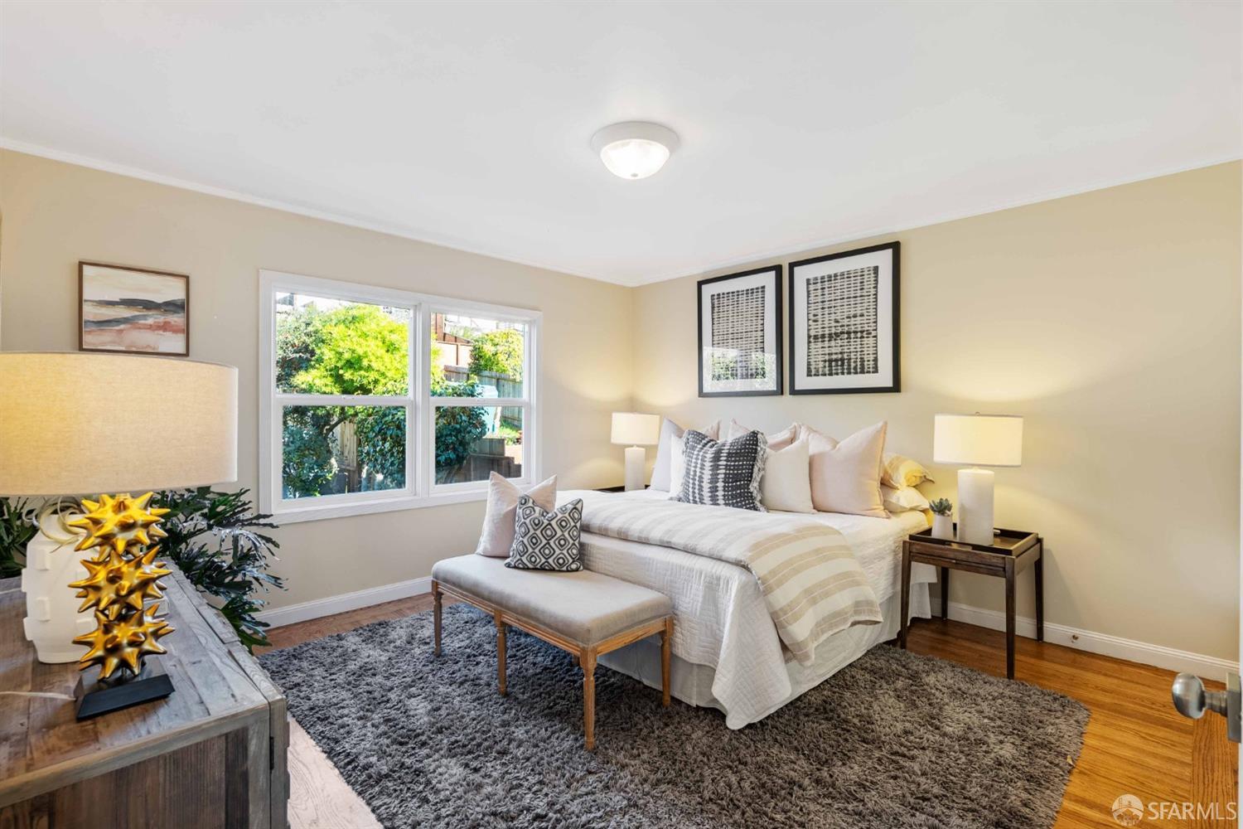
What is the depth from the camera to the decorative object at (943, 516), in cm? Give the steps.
Edges: (941, 497), (943, 540)
Real size parallel to the image plane ≈ 22.4 cm
Size in the image = √((943 − 941)² + (540 − 497)²) = 43 px
Focal length ≈ 550 px
Depth = focal length × real size / size in the image = 550 × 22.4 / 43 = 286.5 cm
